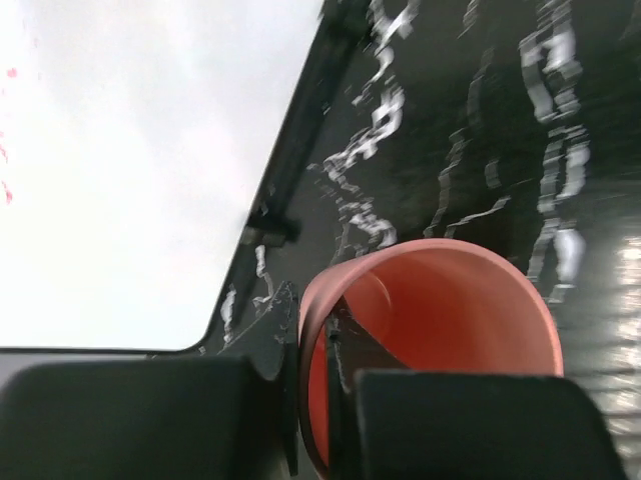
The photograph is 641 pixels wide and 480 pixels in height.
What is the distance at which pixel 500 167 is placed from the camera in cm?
21.2

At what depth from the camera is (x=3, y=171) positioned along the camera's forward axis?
0.200 meters

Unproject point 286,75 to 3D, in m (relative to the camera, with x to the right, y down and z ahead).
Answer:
(-0.021, -0.102, 0.235)

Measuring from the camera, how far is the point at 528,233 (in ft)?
0.687

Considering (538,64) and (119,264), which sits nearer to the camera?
(538,64)

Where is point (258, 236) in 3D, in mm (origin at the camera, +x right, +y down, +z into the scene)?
(-43, -5, 265)

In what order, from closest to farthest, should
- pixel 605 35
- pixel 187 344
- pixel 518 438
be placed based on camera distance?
pixel 518 438 < pixel 605 35 < pixel 187 344

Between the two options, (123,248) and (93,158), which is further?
(123,248)

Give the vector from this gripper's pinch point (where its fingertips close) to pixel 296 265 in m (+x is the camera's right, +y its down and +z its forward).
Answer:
(-0.016, -0.003, 0.135)

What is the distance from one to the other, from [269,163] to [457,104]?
0.396 feet

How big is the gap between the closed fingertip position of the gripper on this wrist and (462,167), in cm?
12.6

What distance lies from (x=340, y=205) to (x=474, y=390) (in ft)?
0.761

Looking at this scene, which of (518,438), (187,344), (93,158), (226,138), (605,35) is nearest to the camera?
(518,438)

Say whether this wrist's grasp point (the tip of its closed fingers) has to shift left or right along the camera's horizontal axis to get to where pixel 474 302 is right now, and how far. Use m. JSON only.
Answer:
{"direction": "right", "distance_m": 0.060}

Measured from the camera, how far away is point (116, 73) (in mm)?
199

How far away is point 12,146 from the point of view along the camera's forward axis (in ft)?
0.644

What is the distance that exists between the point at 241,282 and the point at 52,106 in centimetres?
17.1

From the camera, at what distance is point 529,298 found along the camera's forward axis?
0.125 m

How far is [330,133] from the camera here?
0.849ft

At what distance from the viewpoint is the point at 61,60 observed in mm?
187

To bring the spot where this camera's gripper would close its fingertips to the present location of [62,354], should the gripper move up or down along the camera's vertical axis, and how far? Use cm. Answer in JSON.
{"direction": "down", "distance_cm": 5.7}

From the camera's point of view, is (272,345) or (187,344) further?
(187,344)

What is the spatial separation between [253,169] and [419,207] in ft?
0.357

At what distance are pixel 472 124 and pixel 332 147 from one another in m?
0.088

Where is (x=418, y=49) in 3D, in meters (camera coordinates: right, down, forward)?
(0.056, -0.113, 0.225)

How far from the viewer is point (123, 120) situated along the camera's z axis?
0.210m

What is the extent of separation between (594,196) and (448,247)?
12.6 centimetres
